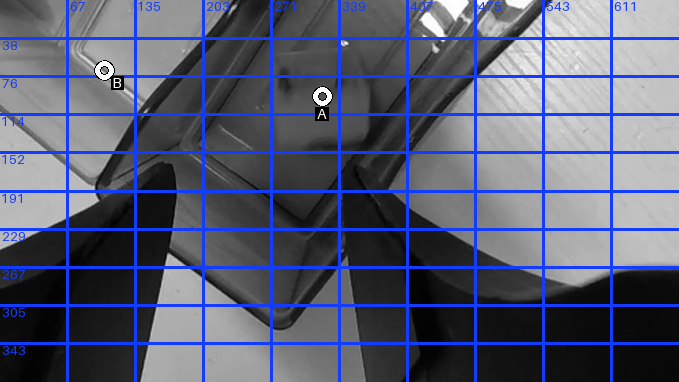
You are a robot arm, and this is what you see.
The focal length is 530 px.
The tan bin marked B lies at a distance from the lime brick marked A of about 11.2 centimeters.
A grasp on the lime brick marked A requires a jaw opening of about 3.6 centimeters.
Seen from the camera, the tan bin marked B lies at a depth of 24.9 centimeters.
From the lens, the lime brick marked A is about 19.8 centimeters away.
